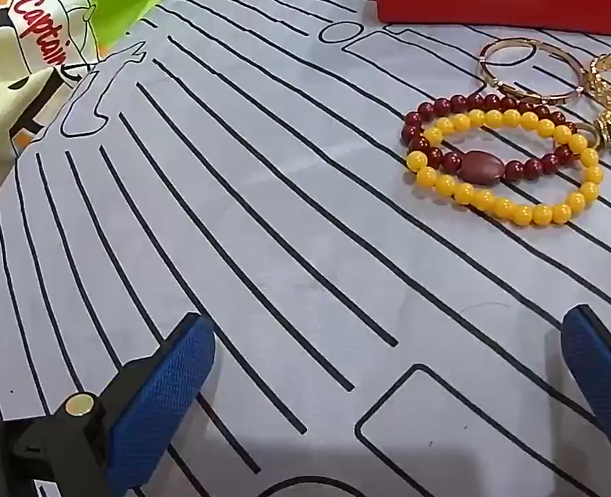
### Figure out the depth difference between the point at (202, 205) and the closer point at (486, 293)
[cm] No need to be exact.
4 cm.

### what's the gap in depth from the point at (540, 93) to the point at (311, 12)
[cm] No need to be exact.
8 cm.

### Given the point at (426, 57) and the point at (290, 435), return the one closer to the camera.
The point at (290, 435).

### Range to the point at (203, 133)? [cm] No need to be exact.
19 cm.

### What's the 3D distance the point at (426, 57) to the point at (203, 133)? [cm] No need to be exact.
12 cm.

